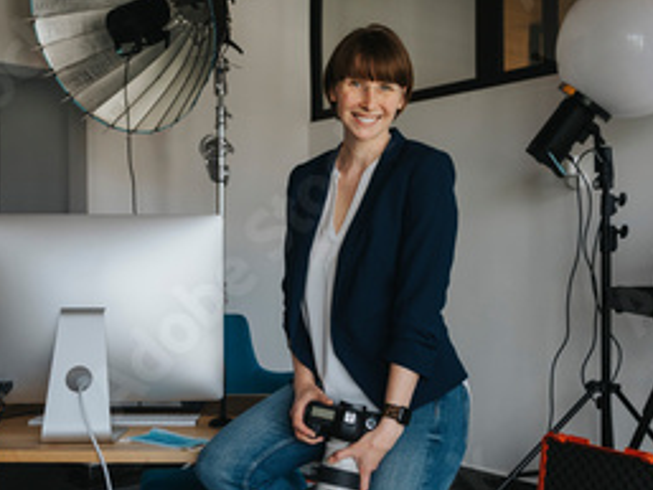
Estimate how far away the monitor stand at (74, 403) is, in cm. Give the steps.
Endpoints: (76, 307), (75, 442)
True size ~ 26.8 cm
Size in the image = sqrt((76 - 75)**2 + (442 - 307)**2) = 135 px
Focal length ~ 770 px
Distance from the camera = focal length * true size / size in the image = 770 * 26.8 / 135 = 152.9 cm
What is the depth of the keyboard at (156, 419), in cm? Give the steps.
Endpoints: (111, 419), (198, 419)
True size ~ 19.8 cm
Size in the image = 198 - 111 = 87 px
Distance from the camera = focal length * true size / size in the image = 770 * 19.8 / 87 = 175.2 cm
